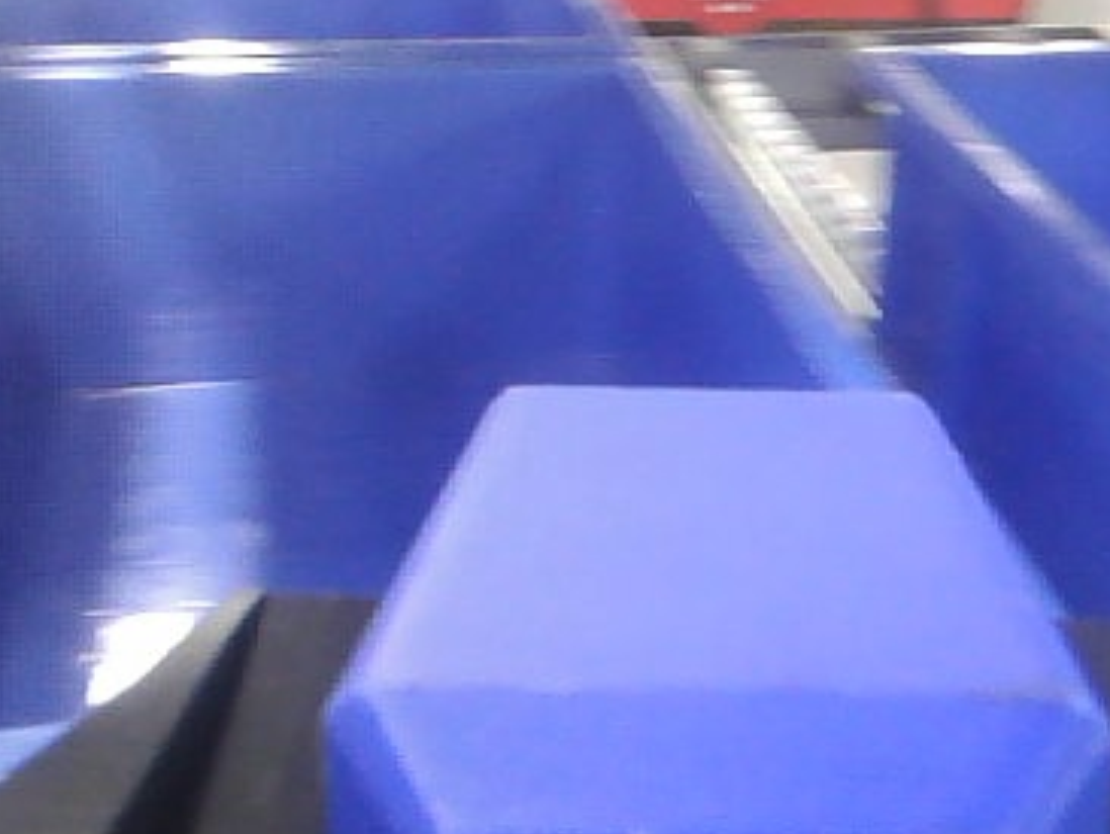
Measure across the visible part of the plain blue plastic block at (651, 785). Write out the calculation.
Real size ≈ 4.1 cm
Edge pixels: (329, 785), (1108, 785)
Size in pixels = 1108 − 329 = 779 px
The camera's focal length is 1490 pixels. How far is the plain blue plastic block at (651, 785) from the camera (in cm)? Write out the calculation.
Distance from the camera = focal length × real size ÷ size in pixels = 1490 × 4.1 ÷ 779 = 7.8 cm
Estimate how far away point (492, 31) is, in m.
1.159
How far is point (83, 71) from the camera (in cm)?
70.9
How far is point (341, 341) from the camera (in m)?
0.783
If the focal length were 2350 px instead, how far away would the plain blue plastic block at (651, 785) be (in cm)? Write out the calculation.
Distance from the camera = focal length × real size ÷ size in pixels = 2350 × 4.1 ÷ 779 = 12.4 cm
